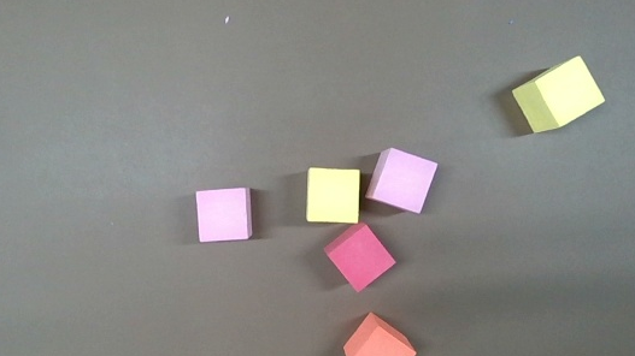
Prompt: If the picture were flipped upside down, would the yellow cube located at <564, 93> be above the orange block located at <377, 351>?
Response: no

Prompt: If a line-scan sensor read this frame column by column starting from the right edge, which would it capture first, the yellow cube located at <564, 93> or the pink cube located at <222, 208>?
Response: the yellow cube

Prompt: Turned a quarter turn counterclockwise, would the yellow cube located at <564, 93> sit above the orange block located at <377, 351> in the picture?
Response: yes

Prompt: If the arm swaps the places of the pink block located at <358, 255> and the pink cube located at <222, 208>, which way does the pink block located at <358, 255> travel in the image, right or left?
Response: left

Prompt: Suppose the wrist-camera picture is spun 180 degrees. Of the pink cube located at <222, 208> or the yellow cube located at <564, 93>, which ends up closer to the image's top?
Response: the pink cube

